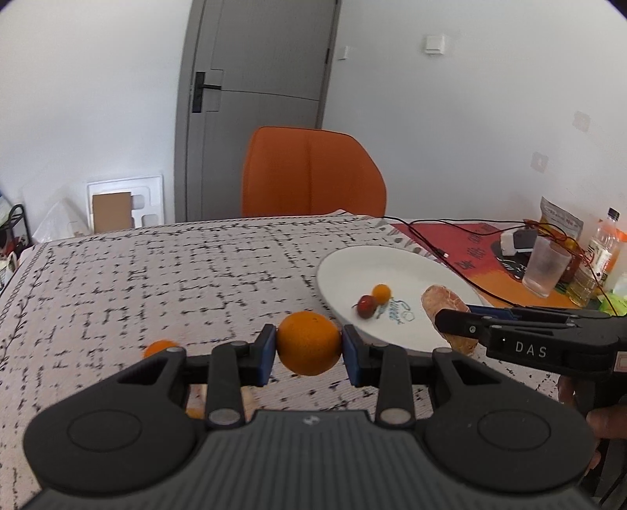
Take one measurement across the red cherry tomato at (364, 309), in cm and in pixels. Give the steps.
Actual size ≈ 2.5 cm
Edge pixels: (359, 317), (373, 296)
Apparent size = √((373 − 359)² + (317 − 296)²) = 25 px
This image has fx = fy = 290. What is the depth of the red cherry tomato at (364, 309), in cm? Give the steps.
Distance from the camera = focal length × actual size ÷ apparent size = 290 × 2.5 ÷ 25 = 29.0 cm
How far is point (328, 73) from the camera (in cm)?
150.8
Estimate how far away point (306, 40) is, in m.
1.355
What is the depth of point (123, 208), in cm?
133.5
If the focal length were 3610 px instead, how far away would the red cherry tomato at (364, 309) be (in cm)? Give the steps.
Distance from the camera = focal length × actual size ÷ apparent size = 3610 × 2.5 ÷ 25 = 361.0 cm
